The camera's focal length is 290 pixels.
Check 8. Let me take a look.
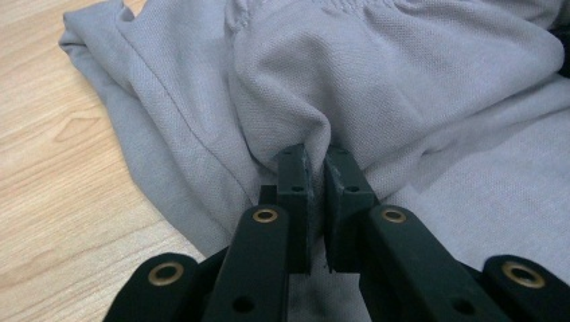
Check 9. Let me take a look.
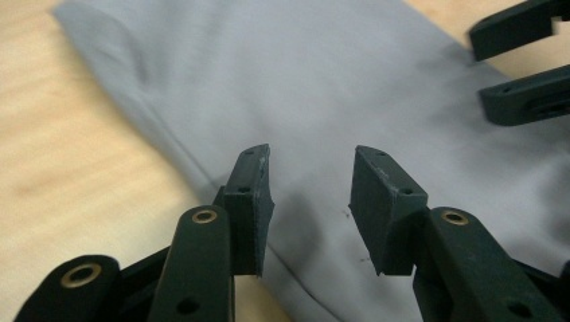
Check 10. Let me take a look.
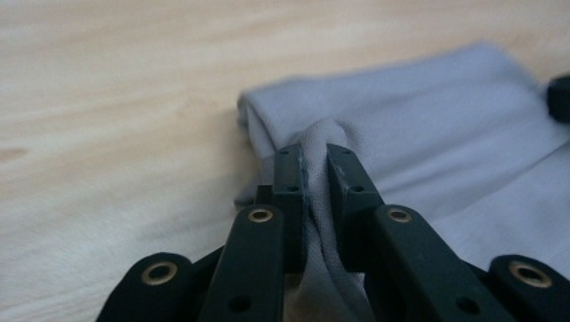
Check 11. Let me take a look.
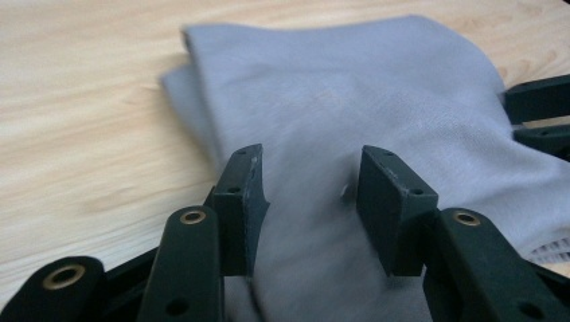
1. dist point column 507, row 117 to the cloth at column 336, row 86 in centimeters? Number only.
10.9
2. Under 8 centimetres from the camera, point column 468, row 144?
no
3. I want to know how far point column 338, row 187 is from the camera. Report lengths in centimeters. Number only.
11.2
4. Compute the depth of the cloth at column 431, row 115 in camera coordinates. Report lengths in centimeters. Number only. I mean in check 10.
15.3
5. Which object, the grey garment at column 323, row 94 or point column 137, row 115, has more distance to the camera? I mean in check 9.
grey garment at column 323, row 94
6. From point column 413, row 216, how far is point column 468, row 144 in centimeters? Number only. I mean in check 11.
9.2
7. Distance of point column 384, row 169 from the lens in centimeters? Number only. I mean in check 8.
9.7
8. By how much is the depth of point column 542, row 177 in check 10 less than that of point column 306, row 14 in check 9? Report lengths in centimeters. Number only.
6.3
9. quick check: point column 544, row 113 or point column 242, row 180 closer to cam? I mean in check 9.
point column 242, row 180
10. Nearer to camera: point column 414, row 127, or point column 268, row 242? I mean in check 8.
point column 268, row 242
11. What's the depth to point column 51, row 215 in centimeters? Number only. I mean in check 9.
13.1
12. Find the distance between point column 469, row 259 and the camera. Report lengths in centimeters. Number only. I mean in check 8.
8.6
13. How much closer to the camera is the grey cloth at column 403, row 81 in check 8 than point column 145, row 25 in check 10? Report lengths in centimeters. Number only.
7.8
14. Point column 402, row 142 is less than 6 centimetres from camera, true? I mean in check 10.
no
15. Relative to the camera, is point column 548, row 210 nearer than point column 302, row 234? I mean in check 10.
no
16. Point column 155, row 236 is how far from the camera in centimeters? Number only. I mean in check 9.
13.0
